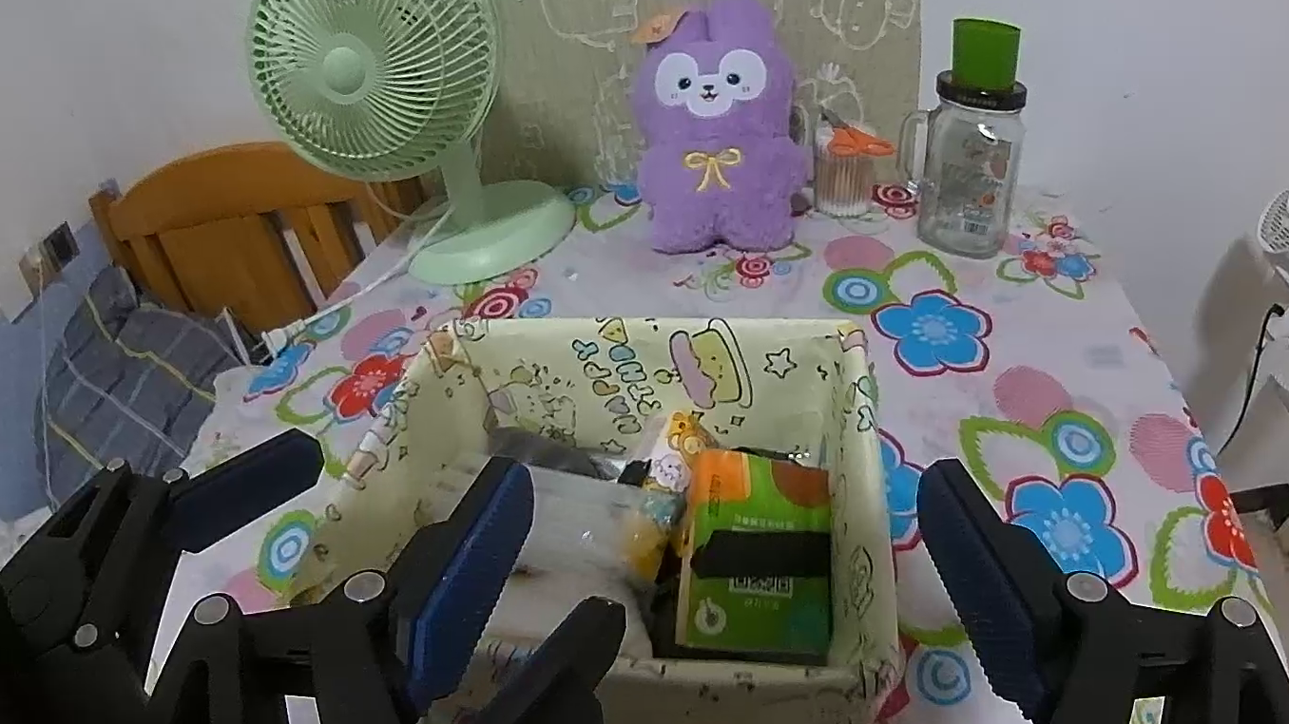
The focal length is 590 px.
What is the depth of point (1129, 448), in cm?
27.7
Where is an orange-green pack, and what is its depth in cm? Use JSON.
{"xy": [762, 555], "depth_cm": 18.9}
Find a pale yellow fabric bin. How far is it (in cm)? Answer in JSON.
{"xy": [862, 422], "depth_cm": 19.5}
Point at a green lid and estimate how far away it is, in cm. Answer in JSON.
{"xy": [985, 55], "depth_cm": 36.0}
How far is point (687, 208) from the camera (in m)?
0.45
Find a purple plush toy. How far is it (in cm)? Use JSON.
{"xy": [720, 137], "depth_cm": 43.7}
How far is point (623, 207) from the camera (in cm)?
55.4
